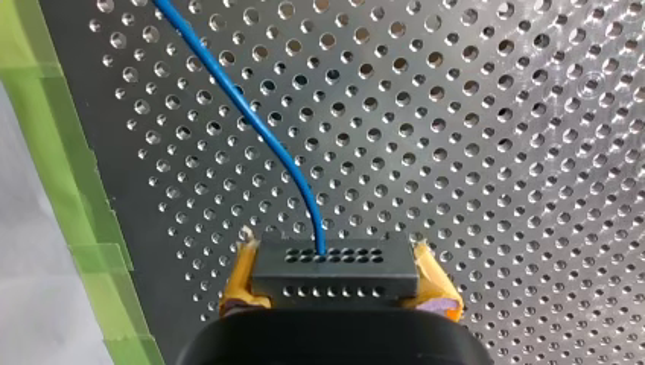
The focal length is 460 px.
what is distance of the connector at x=335, y=274 to the camera -> 0.110 meters.
Which sits closer to the camera, the surface at x=253, y=93 or the surface at x=353, y=263, in this frame? -> The surface at x=353, y=263.
How far away from the viewer does the surface at x=546, y=32 sit? -> 0.260 meters.
Is the surface at x=373, y=172 or is the surface at x=387, y=22 the farther one from the camera? -> The surface at x=373, y=172.
Compared with the surface at x=464, y=92, is the surface at x=172, y=285 closer to the camera? Reply YES or NO. -> NO.
